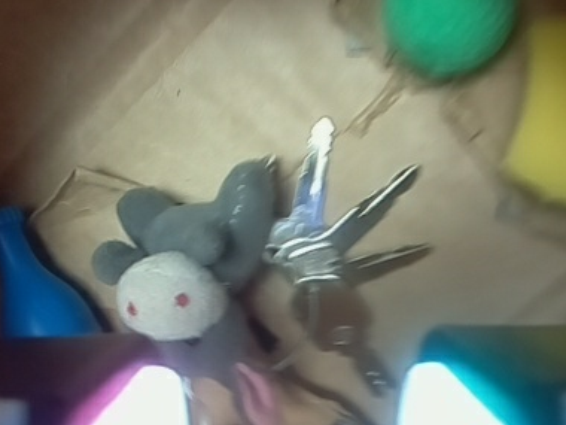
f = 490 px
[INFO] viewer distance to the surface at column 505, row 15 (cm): 14
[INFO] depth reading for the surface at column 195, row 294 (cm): 14
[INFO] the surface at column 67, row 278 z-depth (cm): 19
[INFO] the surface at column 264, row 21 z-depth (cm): 18
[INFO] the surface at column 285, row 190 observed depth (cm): 18
